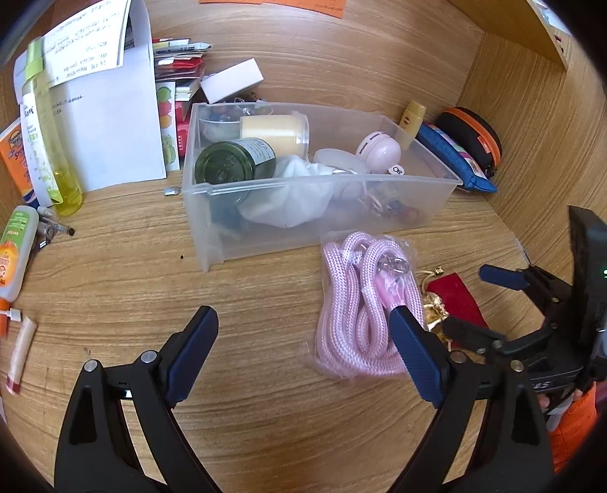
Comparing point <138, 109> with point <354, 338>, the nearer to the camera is point <354, 338>.
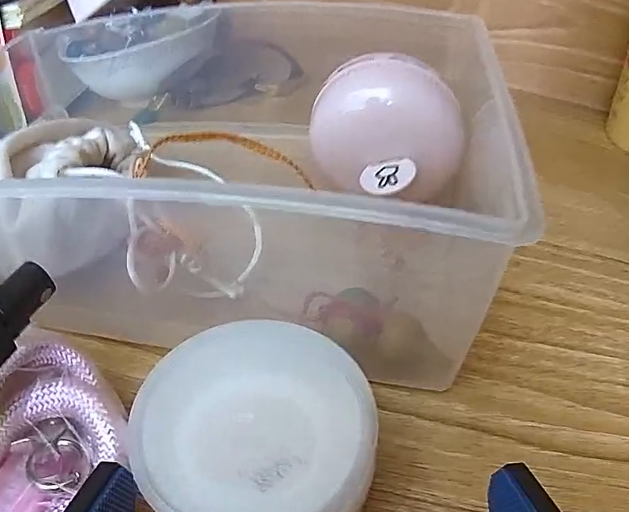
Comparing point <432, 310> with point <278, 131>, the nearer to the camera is point <432, 310>.
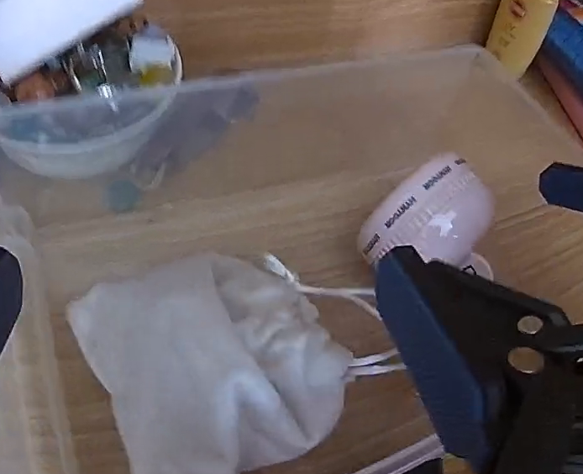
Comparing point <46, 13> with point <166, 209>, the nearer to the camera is point <46, 13>.
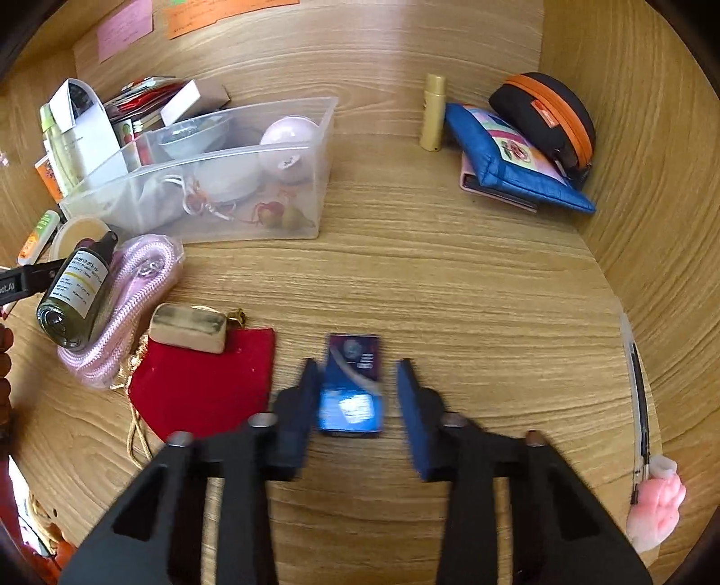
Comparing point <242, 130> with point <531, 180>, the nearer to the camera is point <531, 180>.
